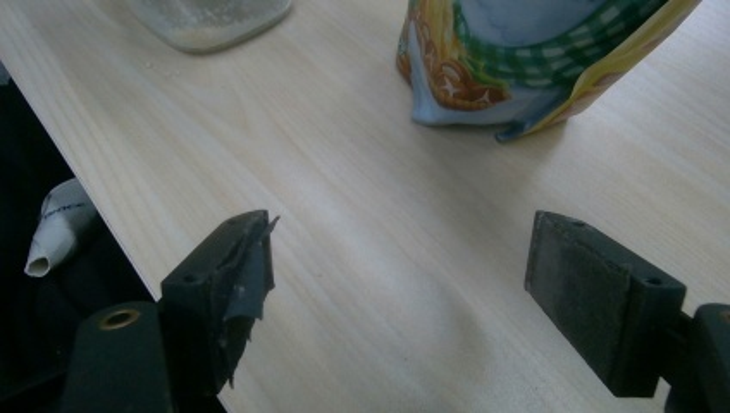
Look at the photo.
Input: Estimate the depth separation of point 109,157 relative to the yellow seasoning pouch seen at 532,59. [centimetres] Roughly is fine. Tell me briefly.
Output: Around 4 centimetres deeper.
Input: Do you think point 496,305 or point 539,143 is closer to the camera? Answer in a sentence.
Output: It's point 496,305.
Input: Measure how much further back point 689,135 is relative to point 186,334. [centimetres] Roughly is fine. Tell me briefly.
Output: by 11 centimetres
